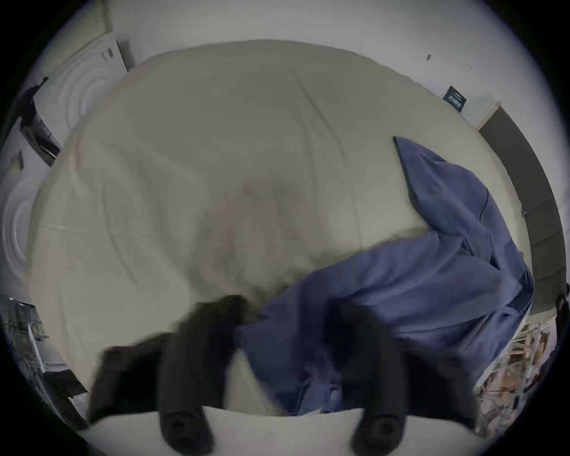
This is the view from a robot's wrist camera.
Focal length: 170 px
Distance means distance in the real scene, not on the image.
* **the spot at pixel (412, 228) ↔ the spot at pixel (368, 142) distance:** 108 mm
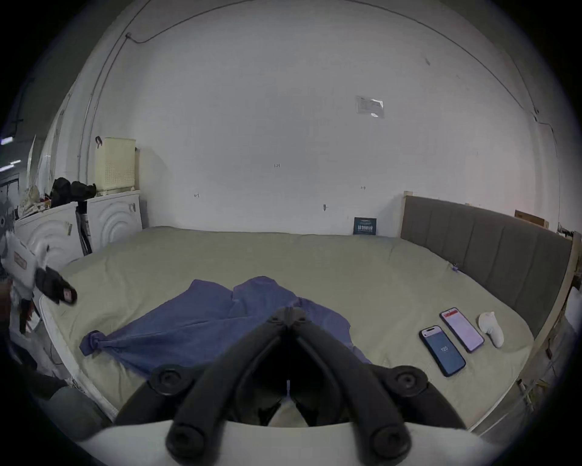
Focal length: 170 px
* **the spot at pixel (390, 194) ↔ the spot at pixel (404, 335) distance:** 1086 mm
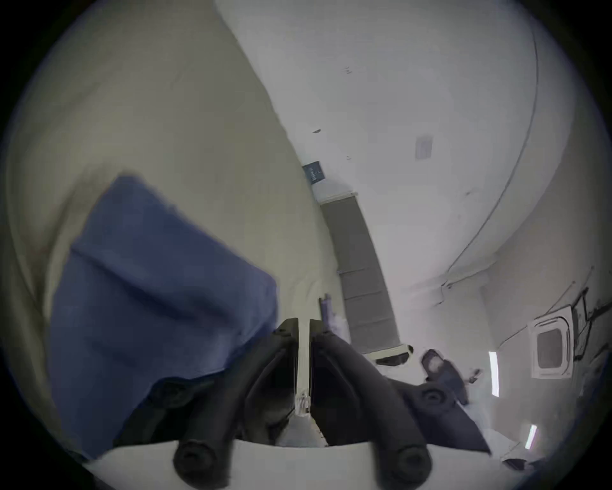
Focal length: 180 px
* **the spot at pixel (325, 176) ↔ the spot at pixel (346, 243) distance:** 551 mm
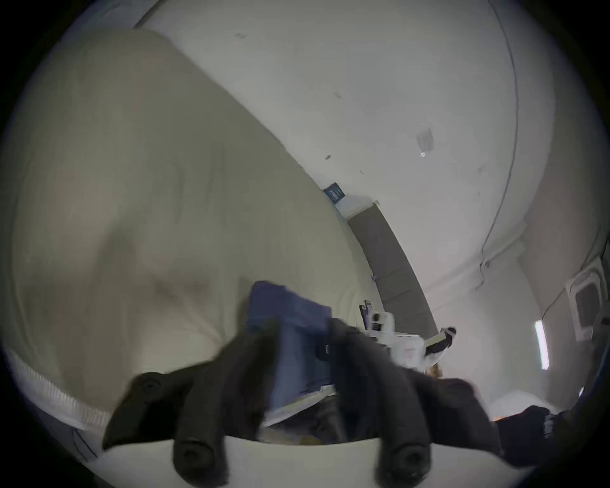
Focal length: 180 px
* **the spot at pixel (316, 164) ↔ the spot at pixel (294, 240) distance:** 909 mm
